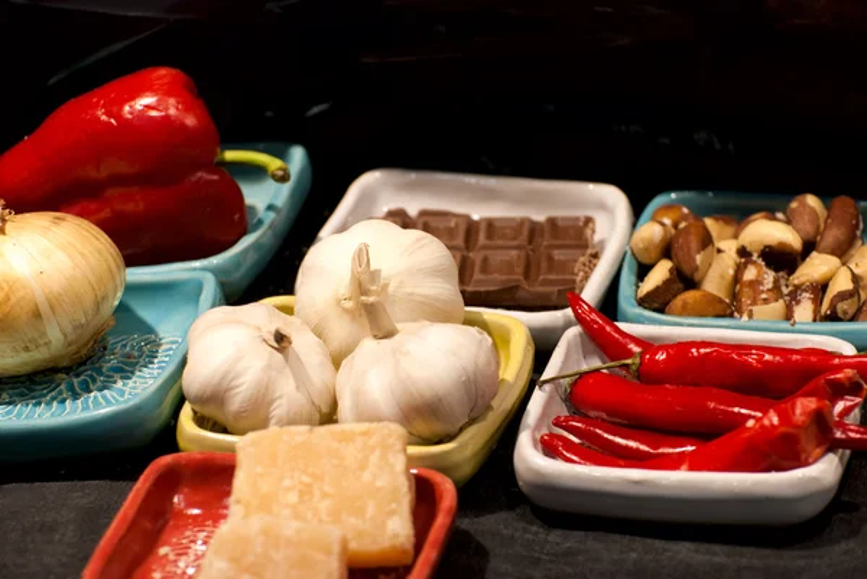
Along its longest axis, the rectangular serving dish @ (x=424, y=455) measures one hundred sixteen millimetres.
